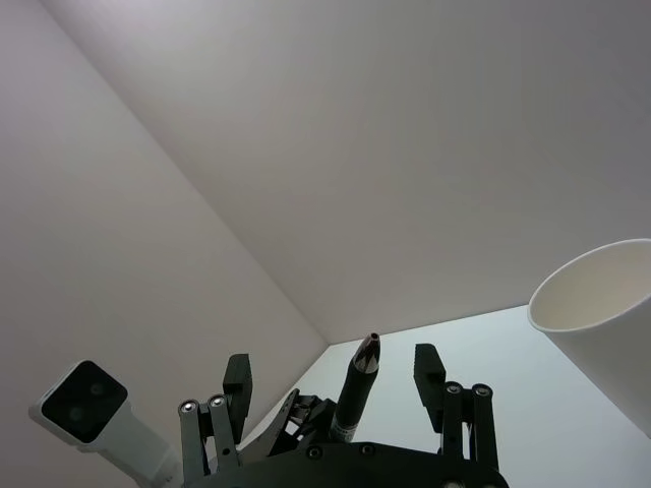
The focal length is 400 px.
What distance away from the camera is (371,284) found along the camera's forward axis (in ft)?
2.295

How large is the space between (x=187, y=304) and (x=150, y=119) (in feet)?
1.333

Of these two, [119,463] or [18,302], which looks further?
[18,302]

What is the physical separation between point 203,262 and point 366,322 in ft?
1.149

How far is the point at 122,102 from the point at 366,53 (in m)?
0.597

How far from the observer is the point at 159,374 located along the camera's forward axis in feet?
2.340

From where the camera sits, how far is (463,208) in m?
0.489

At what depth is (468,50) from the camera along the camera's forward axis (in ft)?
1.235

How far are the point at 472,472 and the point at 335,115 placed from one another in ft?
1.585

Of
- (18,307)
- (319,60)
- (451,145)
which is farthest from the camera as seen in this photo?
(18,307)

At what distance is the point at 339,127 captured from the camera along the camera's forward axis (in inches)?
21.10

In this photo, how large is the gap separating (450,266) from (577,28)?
0.320 metres

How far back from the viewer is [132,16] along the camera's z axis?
657mm

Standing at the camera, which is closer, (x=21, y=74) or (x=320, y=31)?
(x=320, y=31)

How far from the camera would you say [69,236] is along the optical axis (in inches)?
27.43

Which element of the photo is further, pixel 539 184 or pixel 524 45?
pixel 539 184

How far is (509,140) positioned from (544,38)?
98 millimetres

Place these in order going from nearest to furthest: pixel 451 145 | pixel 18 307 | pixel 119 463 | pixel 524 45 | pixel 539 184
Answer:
pixel 119 463, pixel 524 45, pixel 539 184, pixel 451 145, pixel 18 307

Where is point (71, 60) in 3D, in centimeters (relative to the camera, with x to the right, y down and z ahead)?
(-49.6, -36.4, 78.3)

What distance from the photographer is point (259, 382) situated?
80.9 centimetres

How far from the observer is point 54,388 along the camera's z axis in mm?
251

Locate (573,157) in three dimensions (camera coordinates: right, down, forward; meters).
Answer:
(0.235, -0.082, 0.374)

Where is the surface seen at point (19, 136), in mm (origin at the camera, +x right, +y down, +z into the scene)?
(-532, -189, 697)
